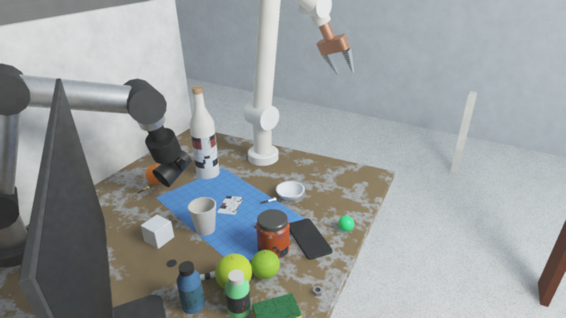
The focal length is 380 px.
Does the cube @ [157, 231] or the bottle @ [190, 288] sit farther from the camera? Answer in a sentence.
Between the bottle @ [190, 288] and the cube @ [157, 231], the one that lies farther from the camera is the cube.
Report the depth value at the ball @ [345, 223]. Use centimeters. Answer in a sentence.
The estimated depth of the ball @ [345, 223] from the camera is 98.8 cm.
Which of these two is further from the camera: pixel [84, 65], the jar @ [273, 232]? Answer in a sentence.
Of the pair pixel [84, 65] and the jar @ [273, 232], the one farther out is pixel [84, 65].
the camera and pixel [263, 14] less than 200 cm apart? Return a boolean.
True
In this picture, how far from the camera is pixel [129, 272] in centimeters? Answer in a sentence.
In this image, the depth of pixel [129, 272] is roughly 89.7 cm.
Distance of pixel [14, 260] from the lens in centimeters? Answer in a sentence.
The camera sees pixel [14, 260] at a depth of 90.9 cm.
How far does the camera sit from pixel [70, 86] in centimeters? Answer in a sentence.
The depth of pixel [70, 86] is 83.5 cm.
